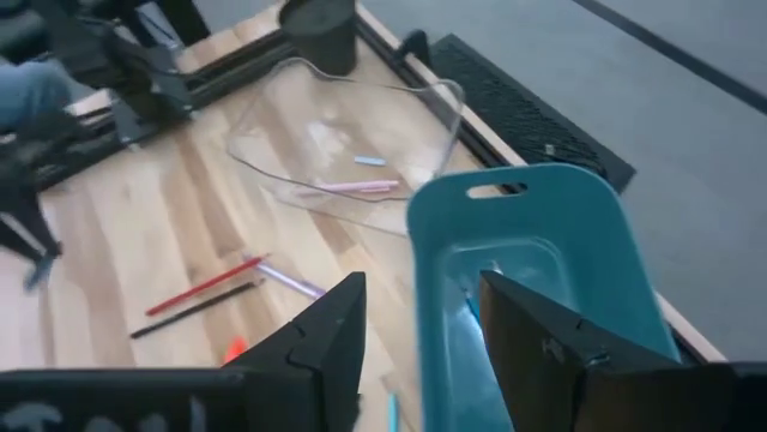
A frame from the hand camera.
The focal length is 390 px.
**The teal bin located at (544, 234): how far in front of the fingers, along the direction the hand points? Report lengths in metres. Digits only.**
0.300

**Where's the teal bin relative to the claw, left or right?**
right

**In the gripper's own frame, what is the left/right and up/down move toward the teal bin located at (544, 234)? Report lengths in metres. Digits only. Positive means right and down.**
[0.166, 0.112]

